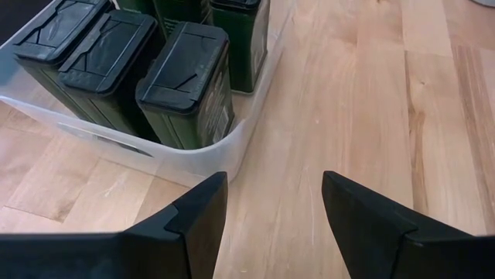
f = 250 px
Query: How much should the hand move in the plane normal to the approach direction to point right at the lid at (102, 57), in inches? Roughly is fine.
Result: left by 3 in; up by 2 in
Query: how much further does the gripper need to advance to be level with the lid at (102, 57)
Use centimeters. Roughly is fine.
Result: roughly 3 cm
